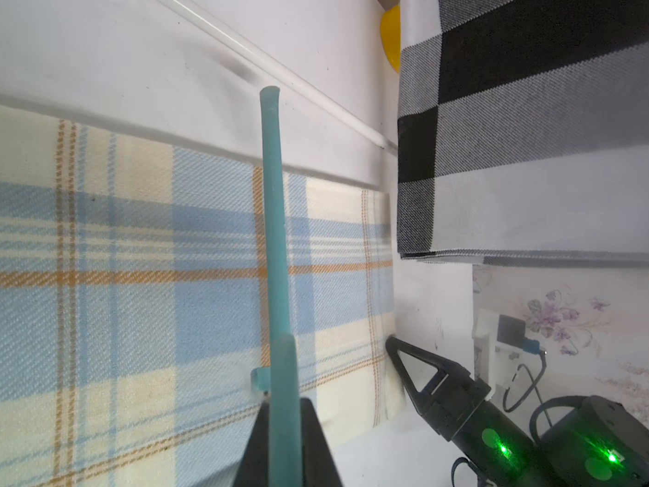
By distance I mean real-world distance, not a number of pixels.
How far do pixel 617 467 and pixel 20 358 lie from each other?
15.70 inches

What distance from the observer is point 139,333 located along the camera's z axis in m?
0.177

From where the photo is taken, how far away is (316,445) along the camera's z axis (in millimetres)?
74

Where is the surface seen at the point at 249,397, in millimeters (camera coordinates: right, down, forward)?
(-57, 107, 228)

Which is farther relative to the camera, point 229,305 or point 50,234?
point 229,305

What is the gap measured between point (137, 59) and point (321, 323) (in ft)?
0.816

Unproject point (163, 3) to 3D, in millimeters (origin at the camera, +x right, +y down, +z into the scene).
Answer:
(-119, -165, 212)

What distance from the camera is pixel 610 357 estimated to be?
2.005ft

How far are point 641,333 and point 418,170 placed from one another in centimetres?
52.7

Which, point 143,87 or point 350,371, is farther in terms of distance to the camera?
point 350,371

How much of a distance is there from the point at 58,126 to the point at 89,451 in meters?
0.165

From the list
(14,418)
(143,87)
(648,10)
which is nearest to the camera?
(14,418)

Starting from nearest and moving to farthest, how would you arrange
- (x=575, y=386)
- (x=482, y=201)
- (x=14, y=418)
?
1. (x=14, y=418)
2. (x=482, y=201)
3. (x=575, y=386)

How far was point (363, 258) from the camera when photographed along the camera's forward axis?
0.359 m

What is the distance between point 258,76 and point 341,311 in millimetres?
227

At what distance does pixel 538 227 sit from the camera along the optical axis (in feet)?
1.086

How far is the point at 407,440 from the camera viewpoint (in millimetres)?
440

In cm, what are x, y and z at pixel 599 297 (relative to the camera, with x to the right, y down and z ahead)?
(49.5, 9.1, 63.3)

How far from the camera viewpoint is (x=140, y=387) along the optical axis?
0.176m

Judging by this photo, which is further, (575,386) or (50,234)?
(575,386)

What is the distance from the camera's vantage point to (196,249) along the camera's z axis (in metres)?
0.202

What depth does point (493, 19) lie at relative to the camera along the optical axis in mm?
278

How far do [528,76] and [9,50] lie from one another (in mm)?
371
